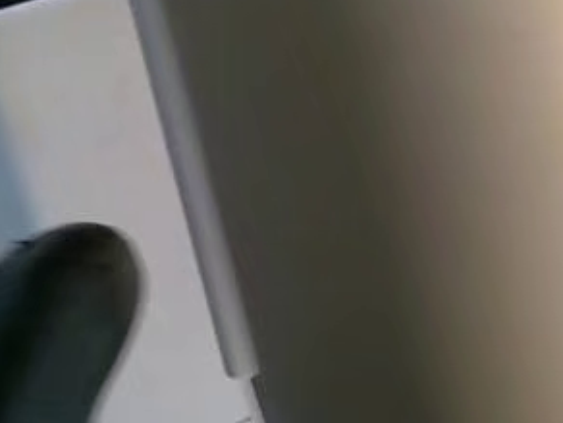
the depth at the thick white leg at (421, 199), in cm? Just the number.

4.9

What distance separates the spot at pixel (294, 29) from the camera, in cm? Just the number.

4.9

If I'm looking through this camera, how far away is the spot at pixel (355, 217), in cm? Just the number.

5.1

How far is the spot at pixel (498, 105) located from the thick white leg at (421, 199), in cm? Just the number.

0.8

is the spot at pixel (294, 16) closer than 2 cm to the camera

nope

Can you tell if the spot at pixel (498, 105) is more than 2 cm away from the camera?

yep

